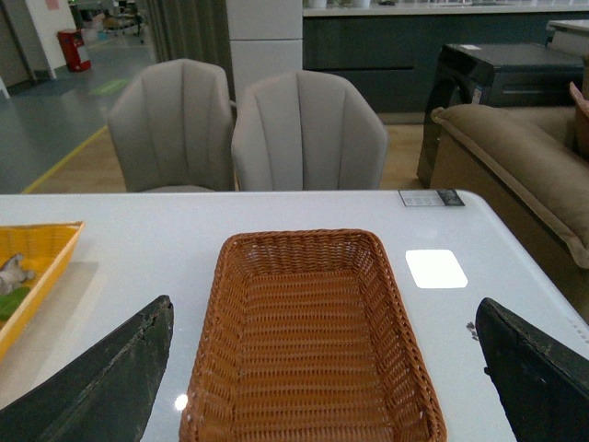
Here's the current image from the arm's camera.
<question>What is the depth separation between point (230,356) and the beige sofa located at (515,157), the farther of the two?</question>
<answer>28.6 inches</answer>
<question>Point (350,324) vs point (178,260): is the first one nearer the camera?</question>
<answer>Yes</answer>
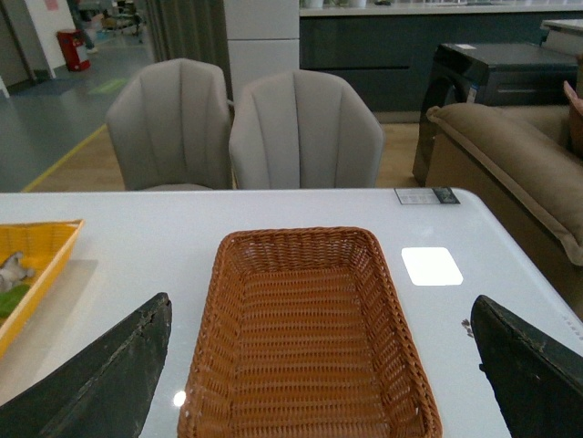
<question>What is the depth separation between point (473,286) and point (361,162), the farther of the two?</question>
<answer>19.7 inches</answer>
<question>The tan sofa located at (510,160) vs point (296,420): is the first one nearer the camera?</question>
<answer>No</answer>
